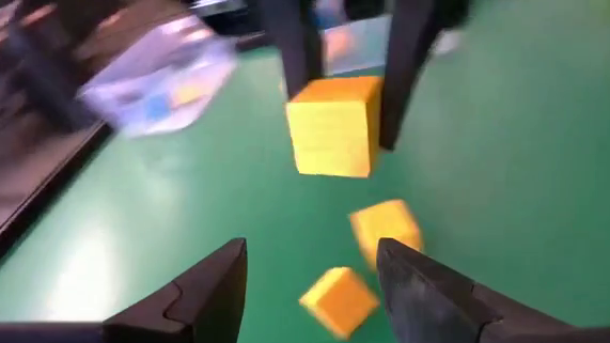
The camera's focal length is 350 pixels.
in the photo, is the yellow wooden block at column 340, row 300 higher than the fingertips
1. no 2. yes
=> 1.
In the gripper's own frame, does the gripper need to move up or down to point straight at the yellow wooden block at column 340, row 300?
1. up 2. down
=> 2.
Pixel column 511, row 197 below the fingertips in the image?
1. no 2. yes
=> 1.
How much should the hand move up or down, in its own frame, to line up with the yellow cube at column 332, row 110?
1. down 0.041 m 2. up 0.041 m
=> 2.
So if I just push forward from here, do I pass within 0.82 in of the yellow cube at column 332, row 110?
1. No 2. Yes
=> 1.
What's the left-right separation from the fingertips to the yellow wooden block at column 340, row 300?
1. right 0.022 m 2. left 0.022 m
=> 1.
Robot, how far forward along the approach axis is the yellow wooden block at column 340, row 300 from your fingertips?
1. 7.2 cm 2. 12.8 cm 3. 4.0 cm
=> 1.
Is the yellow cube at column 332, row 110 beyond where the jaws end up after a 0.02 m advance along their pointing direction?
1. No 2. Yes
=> 2.
